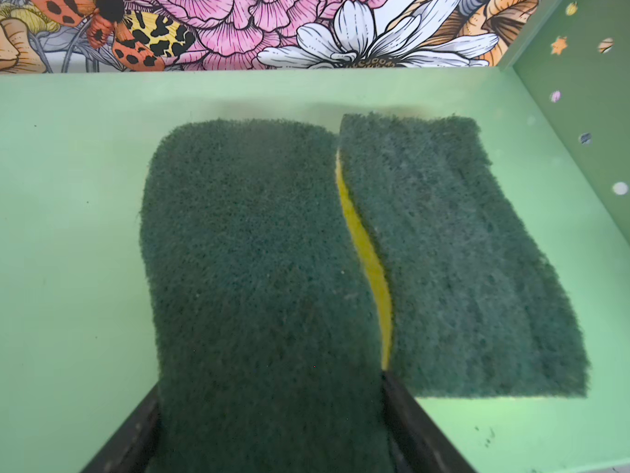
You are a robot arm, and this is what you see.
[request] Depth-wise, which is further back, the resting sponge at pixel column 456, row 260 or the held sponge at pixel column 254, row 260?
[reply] The resting sponge
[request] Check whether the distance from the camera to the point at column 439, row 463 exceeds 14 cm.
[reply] No
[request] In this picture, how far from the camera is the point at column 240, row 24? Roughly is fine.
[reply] 31 cm
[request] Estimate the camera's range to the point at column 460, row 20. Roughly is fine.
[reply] 36 cm
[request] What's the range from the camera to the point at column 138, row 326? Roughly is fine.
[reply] 11 cm
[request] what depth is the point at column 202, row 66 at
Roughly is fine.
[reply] 35 cm
